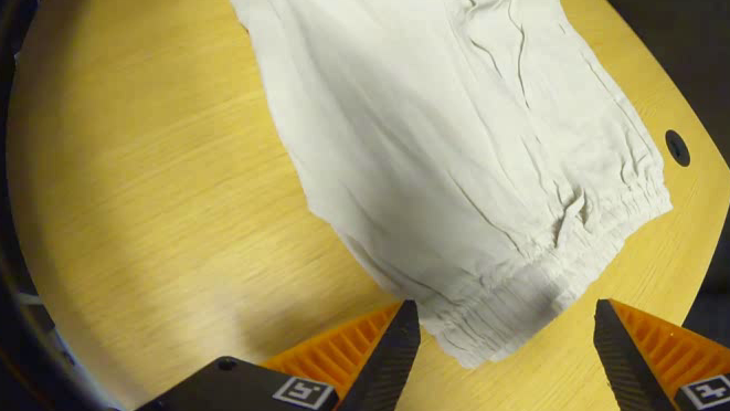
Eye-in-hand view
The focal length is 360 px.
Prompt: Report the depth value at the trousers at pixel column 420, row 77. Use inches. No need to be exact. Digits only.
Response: 8

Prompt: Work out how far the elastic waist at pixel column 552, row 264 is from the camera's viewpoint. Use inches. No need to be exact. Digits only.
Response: 8

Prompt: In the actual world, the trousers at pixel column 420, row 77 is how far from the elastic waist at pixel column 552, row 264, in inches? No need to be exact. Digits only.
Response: 6

